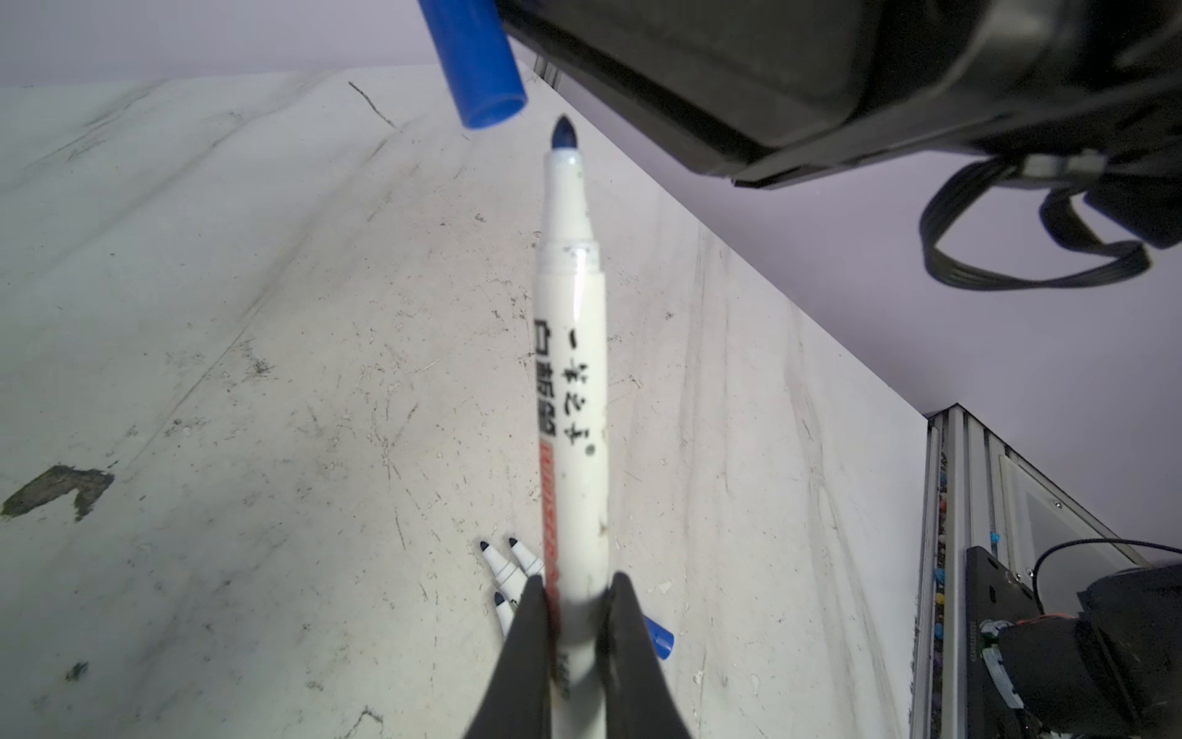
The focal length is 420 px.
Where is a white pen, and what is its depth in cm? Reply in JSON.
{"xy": [568, 288], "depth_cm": 7.3}
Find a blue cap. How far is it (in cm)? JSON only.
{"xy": [478, 63], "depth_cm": 7.5}
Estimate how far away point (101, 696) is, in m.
0.159
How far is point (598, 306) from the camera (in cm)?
7.5
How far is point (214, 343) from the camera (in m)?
0.241
